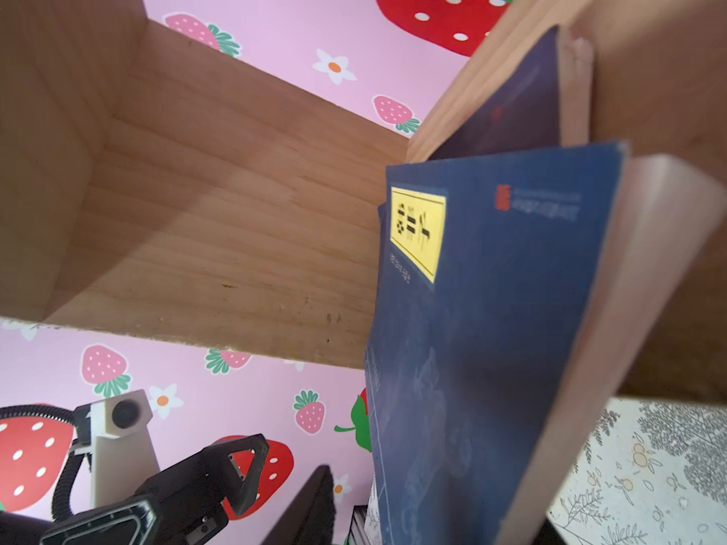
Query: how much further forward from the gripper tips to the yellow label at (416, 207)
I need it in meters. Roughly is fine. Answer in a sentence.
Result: To be level with the yellow label at (416, 207), the gripper must still advance 0.10 meters.
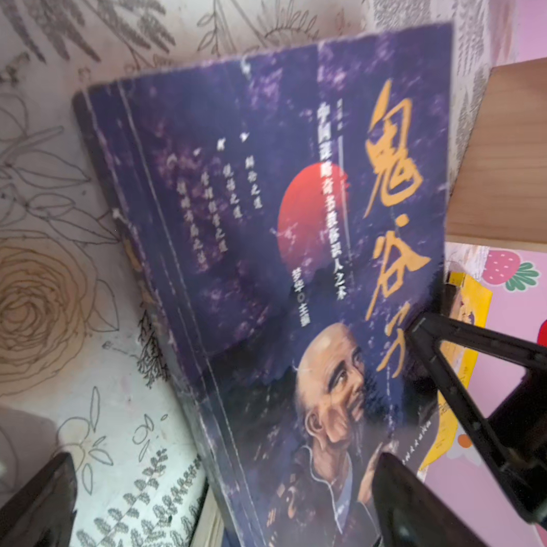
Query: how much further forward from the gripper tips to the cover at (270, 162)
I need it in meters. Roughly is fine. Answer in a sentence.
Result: To be level with the cover at (270, 162), the gripper must still advance 0.05 meters.
